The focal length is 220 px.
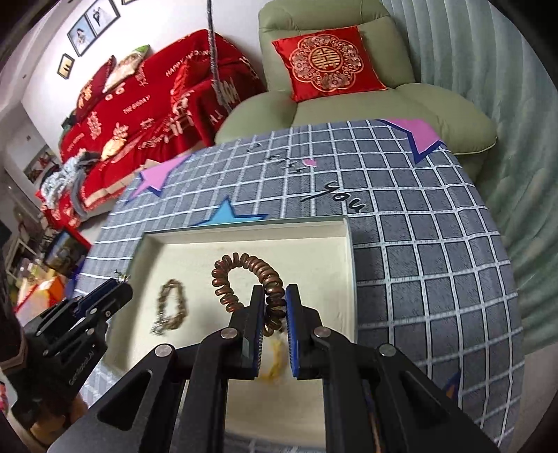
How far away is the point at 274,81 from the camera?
2.830ft

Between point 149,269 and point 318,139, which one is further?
point 318,139

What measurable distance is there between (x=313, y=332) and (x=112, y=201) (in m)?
1.719

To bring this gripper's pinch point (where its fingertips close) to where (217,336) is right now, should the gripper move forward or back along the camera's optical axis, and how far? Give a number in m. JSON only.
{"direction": "back", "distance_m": 0.056}

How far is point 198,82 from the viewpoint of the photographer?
82.7 cm

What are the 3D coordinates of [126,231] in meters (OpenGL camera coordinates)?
(-0.308, 0.014, -0.375)

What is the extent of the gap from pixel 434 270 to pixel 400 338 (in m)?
0.083

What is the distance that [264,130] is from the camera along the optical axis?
58.1 centimetres

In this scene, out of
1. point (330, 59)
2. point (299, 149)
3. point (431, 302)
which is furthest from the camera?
point (330, 59)

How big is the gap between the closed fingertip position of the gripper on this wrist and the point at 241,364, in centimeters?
6.8

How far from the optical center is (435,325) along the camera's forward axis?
150mm

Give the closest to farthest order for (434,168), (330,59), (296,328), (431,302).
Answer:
1. (296,328)
2. (431,302)
3. (434,168)
4. (330,59)

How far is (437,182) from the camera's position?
237 millimetres

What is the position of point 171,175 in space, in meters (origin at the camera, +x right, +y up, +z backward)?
(-0.235, 0.146, -0.441)

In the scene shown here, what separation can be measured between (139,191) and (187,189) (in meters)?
0.192

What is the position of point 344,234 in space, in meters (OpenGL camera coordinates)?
(0.077, 0.004, -0.225)

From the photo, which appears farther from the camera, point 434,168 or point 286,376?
point 434,168

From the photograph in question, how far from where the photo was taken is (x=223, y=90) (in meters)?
0.850

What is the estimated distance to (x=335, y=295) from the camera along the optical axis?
0.198m

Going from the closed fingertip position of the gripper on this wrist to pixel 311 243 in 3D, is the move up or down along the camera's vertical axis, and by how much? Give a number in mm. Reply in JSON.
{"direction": "up", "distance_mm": 31}

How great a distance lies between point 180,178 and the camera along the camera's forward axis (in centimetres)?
41.6

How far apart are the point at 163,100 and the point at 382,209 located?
1618mm

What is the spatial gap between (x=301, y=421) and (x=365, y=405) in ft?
0.505

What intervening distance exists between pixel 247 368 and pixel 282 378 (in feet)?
0.441

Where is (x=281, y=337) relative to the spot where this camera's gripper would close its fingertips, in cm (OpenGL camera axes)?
(0.7, -5.6, -5.7)

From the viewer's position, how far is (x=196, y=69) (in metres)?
0.786

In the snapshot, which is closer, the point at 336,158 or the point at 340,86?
the point at 336,158
